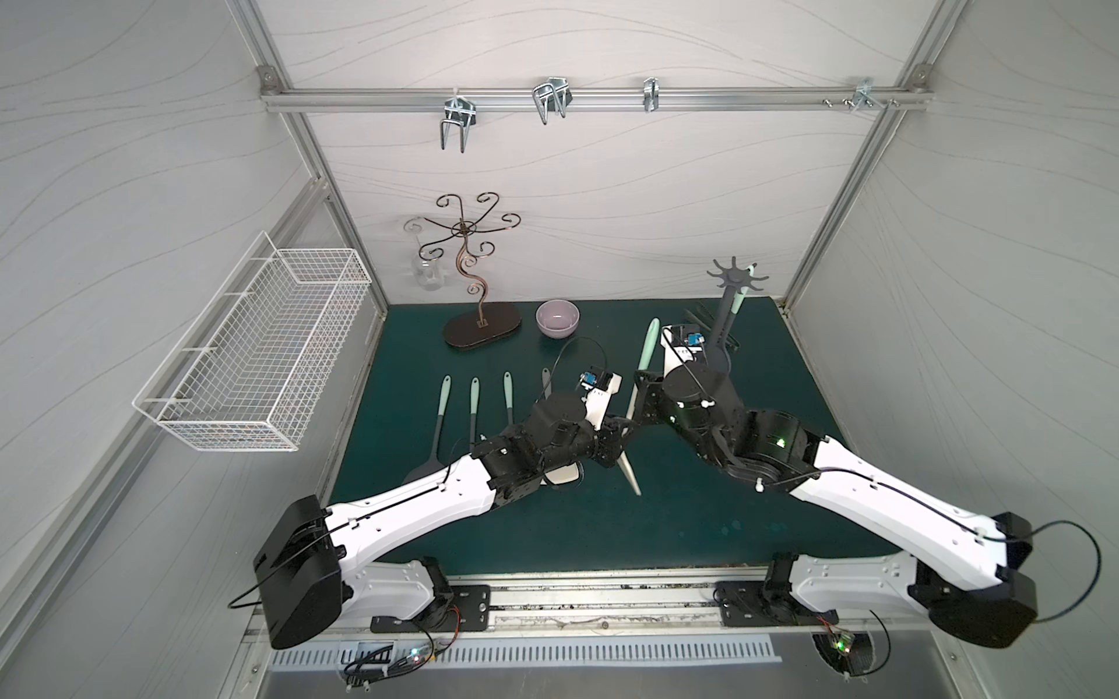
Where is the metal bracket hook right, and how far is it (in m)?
(862, 95), 0.786 m
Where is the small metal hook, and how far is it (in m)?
(651, 99), 0.795 m
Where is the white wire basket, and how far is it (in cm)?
(250, 367), 69.5 cm
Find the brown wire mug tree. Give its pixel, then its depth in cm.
(489, 325), 115.9 cm
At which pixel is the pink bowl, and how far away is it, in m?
(558, 319), 1.143 m
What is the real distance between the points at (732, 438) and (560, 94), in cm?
65.6
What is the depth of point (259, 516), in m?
0.76
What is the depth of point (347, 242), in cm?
106.2
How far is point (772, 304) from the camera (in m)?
1.27
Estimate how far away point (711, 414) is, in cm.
46.9
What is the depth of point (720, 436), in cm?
47.1
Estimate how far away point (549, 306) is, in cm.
113.6
